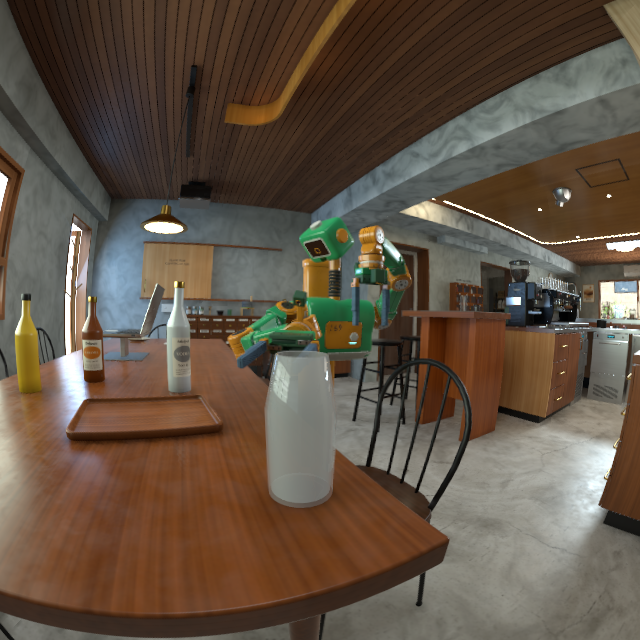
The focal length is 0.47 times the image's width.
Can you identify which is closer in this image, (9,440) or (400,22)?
(9,440)

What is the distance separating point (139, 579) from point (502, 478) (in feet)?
6.299

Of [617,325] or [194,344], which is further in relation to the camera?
[617,325]

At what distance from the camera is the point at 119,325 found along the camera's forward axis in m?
3.551

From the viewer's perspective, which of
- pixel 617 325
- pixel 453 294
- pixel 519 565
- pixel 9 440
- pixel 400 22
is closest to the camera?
pixel 9 440

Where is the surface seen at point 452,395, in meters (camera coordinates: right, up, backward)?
(1.156, -0.658, -2.425)

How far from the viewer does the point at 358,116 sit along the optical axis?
2.039 metres

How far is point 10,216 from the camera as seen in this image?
50.26 inches

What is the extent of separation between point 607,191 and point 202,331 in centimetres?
488.2

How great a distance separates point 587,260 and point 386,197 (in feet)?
22.810

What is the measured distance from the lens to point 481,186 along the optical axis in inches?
94.59

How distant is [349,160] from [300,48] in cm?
158.0

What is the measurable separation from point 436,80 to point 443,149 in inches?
25.24

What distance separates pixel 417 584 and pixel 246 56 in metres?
2.758

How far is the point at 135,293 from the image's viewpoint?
363.5 centimetres

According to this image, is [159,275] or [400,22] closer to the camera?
[400,22]

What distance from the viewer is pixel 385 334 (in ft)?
15.241

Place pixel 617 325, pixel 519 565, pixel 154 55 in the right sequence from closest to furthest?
pixel 519 565 < pixel 154 55 < pixel 617 325

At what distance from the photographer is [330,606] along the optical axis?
0.583ft

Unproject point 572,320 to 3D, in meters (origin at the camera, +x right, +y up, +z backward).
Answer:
(2.985, -0.006, -2.727)

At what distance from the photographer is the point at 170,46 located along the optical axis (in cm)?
113.1

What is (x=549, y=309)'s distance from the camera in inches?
93.84

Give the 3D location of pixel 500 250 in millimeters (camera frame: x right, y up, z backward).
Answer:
(3528, 1358, -5117)
